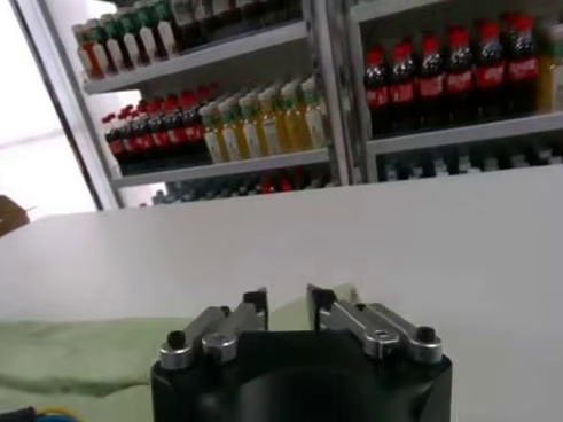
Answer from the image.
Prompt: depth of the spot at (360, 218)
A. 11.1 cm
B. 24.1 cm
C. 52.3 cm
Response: C. 52.3 cm

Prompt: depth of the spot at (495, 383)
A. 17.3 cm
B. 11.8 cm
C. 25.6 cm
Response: C. 25.6 cm

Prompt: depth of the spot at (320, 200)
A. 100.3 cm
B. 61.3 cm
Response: B. 61.3 cm

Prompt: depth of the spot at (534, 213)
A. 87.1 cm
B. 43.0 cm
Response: B. 43.0 cm

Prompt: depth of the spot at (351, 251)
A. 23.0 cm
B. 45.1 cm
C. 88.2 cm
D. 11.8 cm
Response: B. 45.1 cm

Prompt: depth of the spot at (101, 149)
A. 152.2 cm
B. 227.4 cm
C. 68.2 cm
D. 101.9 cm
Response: B. 227.4 cm

